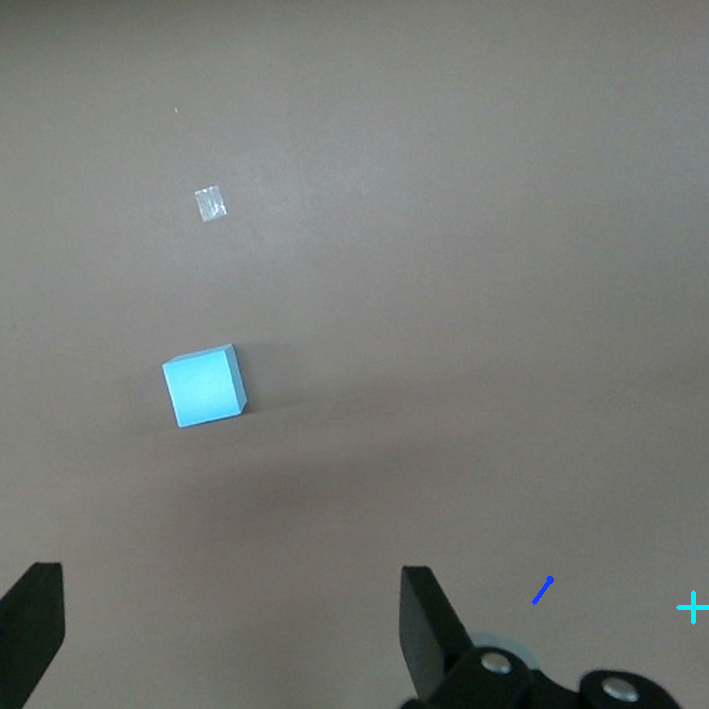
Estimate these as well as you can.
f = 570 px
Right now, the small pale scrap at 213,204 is 44.2 centimetres from the gripper tips.
